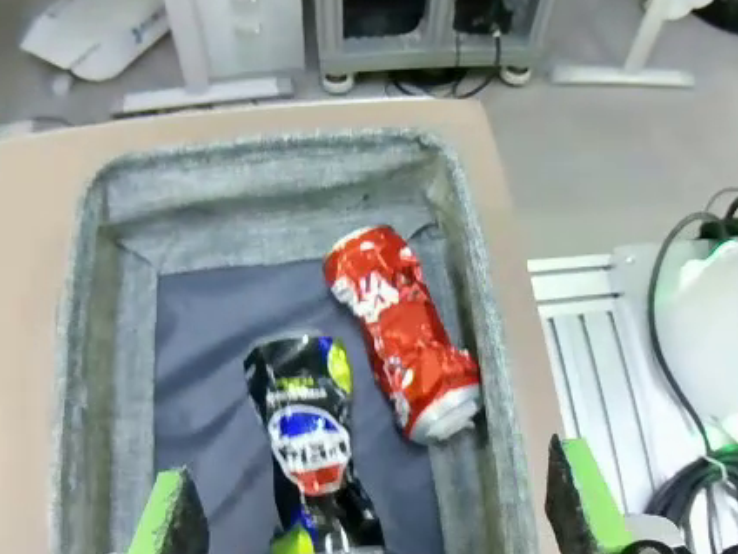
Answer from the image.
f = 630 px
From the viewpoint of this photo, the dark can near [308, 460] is 299 mm away.
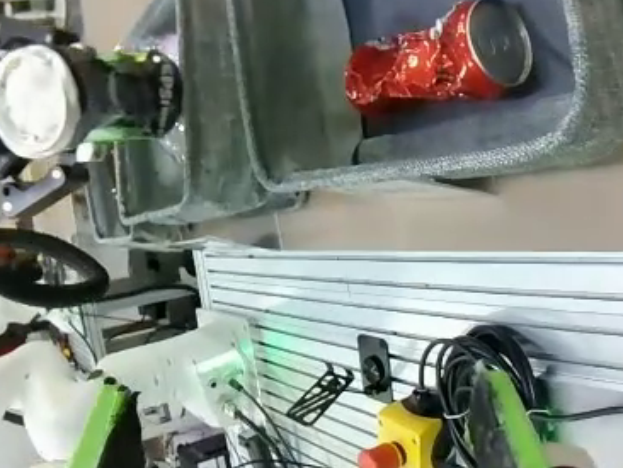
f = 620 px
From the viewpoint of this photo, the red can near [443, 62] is 338 mm away.
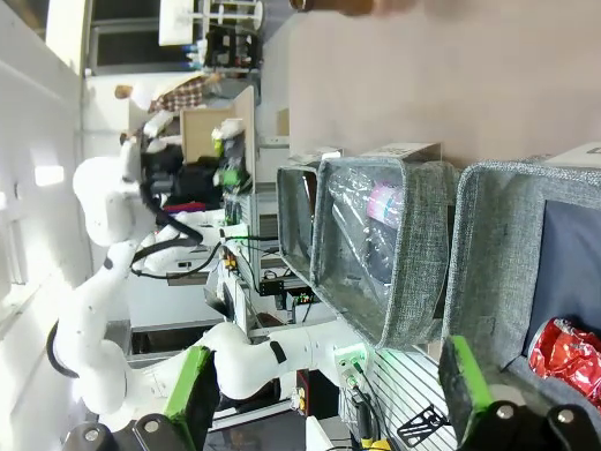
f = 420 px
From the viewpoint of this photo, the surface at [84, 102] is 4845 mm away.
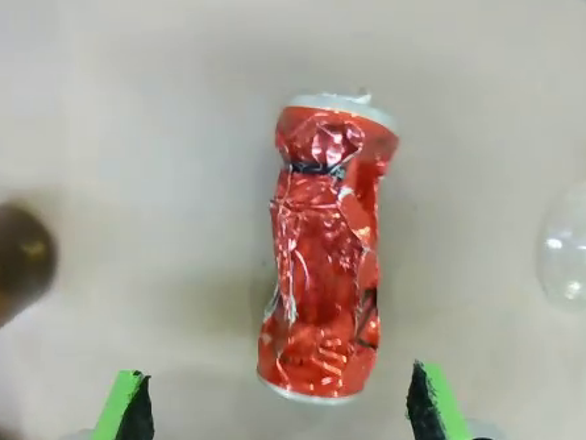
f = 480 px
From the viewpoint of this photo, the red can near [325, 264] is 191 mm away.
